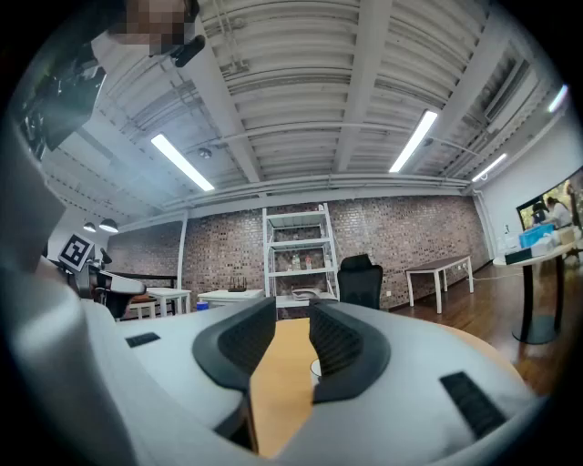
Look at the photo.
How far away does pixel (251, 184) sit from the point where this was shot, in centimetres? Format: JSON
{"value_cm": 234.6}
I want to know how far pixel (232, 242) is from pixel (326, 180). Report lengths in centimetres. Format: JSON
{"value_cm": 217.2}
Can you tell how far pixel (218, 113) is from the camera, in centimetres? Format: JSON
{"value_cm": 110.4}
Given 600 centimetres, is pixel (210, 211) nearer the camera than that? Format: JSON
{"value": true}
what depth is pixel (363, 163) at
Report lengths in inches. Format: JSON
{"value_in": 97.6}
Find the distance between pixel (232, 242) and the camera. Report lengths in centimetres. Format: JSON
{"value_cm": 261.3}
